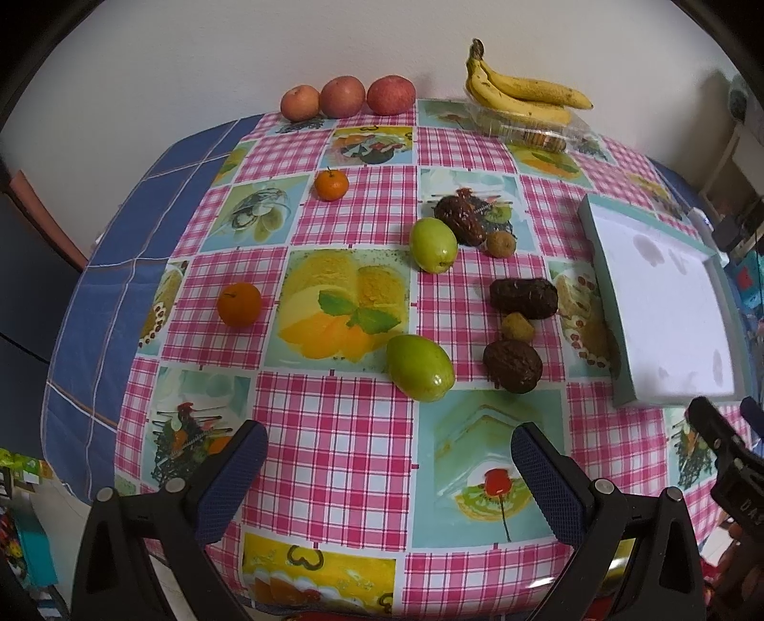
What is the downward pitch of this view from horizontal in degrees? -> 62°
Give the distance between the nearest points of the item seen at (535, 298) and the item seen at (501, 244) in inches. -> 1.4 inches
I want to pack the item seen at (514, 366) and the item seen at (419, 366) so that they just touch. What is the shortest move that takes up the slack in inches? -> 1.1 inches
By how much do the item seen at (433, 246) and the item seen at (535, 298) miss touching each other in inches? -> 1.3 inches
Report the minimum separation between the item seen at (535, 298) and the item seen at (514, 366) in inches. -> 1.0 inches
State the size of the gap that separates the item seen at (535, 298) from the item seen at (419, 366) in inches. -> 2.5 inches
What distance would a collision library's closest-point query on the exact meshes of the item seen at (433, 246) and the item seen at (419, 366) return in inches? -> 2.5 inches
